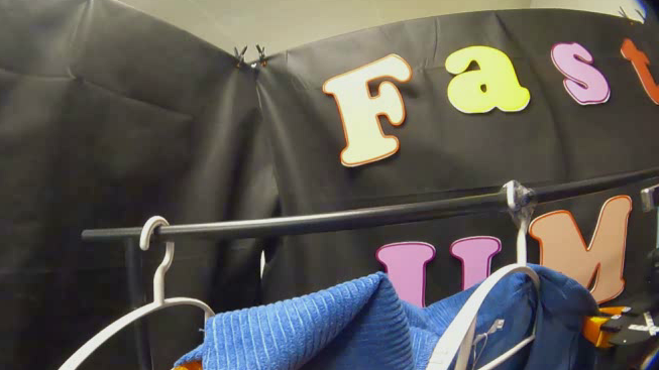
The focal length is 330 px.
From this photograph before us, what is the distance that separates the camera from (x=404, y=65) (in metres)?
0.90

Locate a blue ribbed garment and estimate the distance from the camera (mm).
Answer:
[324, 336], 107 mm

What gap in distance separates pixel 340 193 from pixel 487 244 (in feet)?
1.42

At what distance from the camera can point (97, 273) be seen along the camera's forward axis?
40.9 cm

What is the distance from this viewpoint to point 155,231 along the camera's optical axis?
247 millimetres

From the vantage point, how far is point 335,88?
3.245 ft

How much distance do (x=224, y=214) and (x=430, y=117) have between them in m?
0.62

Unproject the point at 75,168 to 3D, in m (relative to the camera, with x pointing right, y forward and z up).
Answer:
(-0.414, 0.412, 0.036)

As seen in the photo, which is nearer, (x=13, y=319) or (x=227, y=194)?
(x=13, y=319)

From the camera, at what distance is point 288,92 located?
3.577ft

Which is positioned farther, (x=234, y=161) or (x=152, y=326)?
(x=234, y=161)

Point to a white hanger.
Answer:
[464,331]

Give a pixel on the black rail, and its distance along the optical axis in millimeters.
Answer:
[344,217], 267 millimeters

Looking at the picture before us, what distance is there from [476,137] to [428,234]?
299 mm

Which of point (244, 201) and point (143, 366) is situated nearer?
point (143, 366)

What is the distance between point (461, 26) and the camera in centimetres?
84.0

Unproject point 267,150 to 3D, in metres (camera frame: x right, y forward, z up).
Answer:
(-0.205, 1.078, 0.133)

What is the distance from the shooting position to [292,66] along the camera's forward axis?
3.652 feet

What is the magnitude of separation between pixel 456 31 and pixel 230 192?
884 mm

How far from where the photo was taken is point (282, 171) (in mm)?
1020
